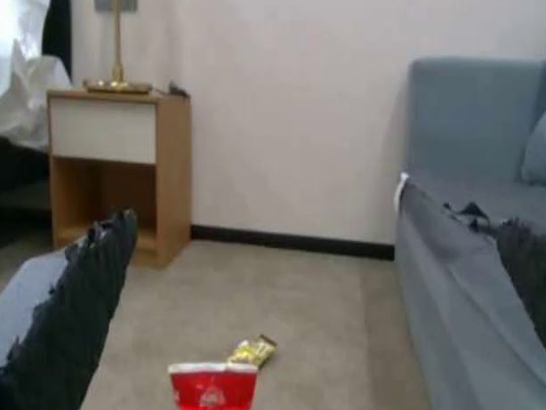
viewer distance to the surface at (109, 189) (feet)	5.8
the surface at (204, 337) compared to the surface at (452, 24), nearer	surface at (204, 337)
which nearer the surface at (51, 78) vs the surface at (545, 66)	surface at (545, 66)
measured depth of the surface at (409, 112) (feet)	5.0
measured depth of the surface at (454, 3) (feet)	5.1
